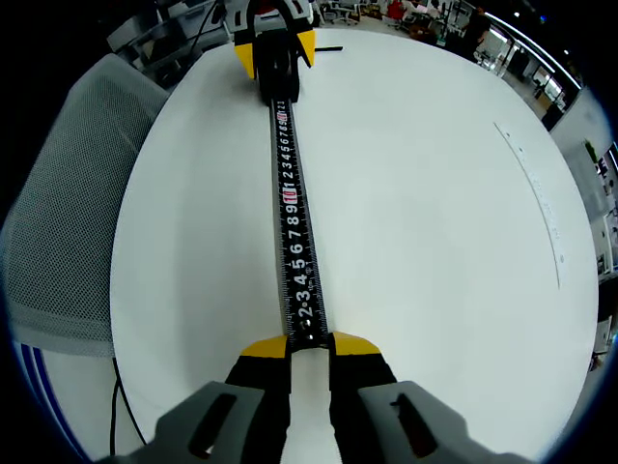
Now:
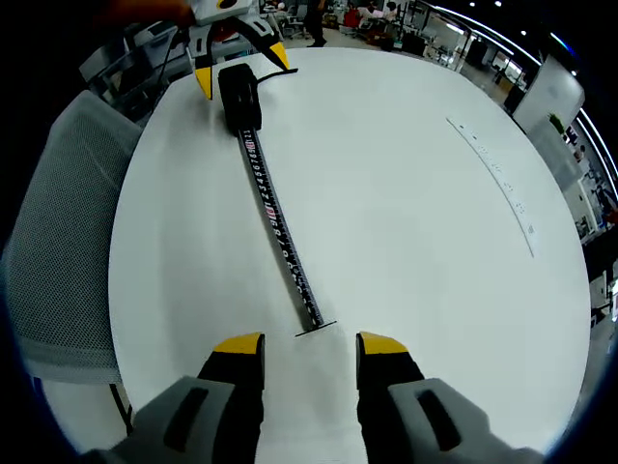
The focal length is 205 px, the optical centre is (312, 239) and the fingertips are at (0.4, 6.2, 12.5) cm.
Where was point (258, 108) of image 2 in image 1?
[296, 79]
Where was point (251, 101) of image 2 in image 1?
[289, 70]
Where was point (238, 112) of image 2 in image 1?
[273, 80]
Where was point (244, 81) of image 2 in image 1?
[284, 47]
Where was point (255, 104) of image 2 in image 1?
[293, 75]
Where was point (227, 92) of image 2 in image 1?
[261, 56]
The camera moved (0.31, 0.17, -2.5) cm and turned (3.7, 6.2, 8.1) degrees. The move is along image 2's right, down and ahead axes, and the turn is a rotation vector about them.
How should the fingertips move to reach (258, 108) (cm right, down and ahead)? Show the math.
In image 1: (296, 79)
Lens distortion: too large to triangulate
Depth ≈ 21.0 cm
Right of the camera ≈ -6.7 cm
Down from the camera ≈ -16.2 cm
Offset = (right, down, depth) - fingertips = (-6.7, -16.2, 21.0) - (0.4, 6.2, 12.5) = (-7.1, -22.4, 8.5) cm
Would the fingertips close on that exact spot? no
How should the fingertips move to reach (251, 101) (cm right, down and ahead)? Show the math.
In image 1: (289, 70)
Lens distortion: too large to triangulate
Depth ≈ 19.5 cm
Right of the camera ≈ -7.2 cm
Down from the camera ≈ -16.5 cm
Offset = (right, down, depth) - fingertips = (-7.2, -16.5, 19.5) - (0.4, 6.2, 12.5) = (-7.6, -22.7, 7.0) cm
Would the fingertips close on that exact spot? no
